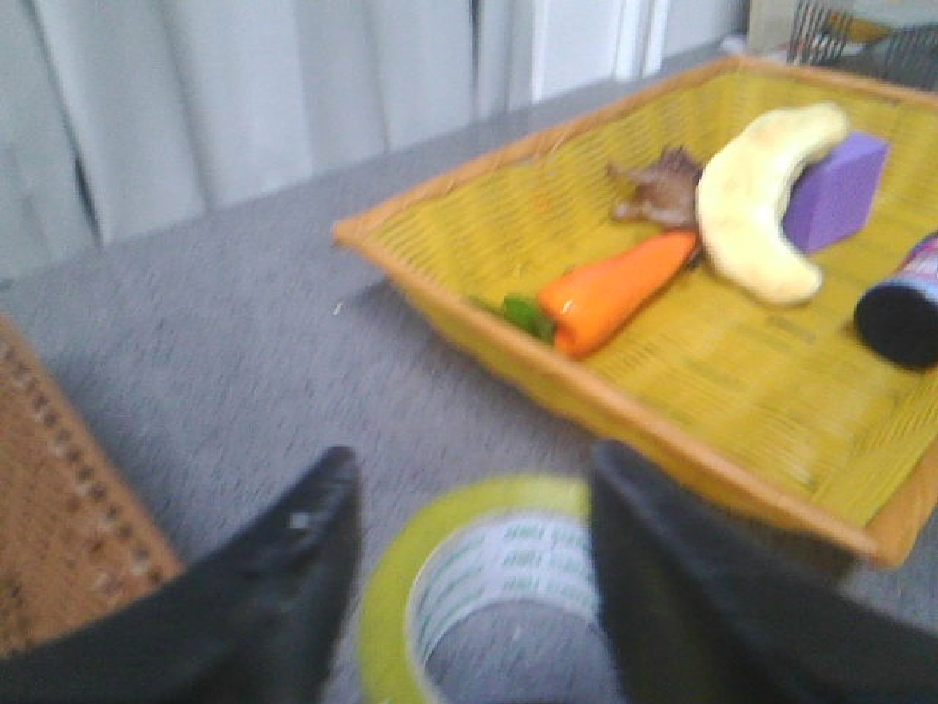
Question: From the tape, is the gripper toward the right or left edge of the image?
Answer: Left.

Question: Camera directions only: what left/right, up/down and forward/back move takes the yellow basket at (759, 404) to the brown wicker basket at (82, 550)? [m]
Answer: Left: 0.268 metres; down: 0.033 metres; back: 0.127 metres.

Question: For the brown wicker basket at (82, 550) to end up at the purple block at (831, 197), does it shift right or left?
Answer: Right.

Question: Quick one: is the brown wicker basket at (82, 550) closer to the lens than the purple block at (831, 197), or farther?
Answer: Closer.

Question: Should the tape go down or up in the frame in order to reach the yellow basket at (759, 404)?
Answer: Up.

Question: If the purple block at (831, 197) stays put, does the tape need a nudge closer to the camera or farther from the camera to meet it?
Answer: Farther.

